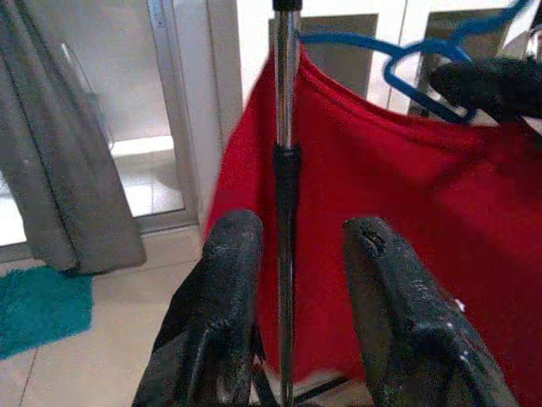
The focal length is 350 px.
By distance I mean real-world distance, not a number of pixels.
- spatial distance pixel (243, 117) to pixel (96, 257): 82 centimeters
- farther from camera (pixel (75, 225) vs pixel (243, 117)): pixel (75, 225)
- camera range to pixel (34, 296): 100 centimeters
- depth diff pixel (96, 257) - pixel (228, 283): 91 centimeters
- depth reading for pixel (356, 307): 8 centimeters
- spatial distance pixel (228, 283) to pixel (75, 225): 99 centimeters
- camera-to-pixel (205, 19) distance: 86 centimeters
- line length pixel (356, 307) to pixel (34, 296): 120 centimeters
